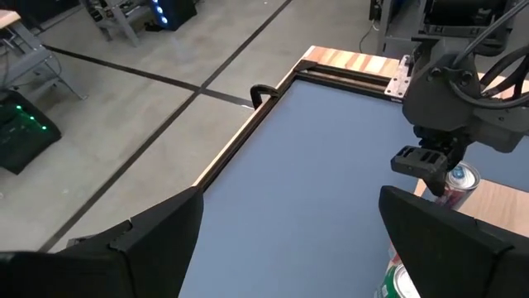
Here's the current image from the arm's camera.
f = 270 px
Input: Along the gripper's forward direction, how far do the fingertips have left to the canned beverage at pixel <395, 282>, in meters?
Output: Something like 0.159 meters.
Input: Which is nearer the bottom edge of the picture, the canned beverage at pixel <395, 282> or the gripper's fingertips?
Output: The canned beverage at pixel <395, 282> is nearer the bottom of the picture than the gripper's fingertips.
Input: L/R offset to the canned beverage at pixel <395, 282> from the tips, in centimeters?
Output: Probably 14.9 centimeters right.
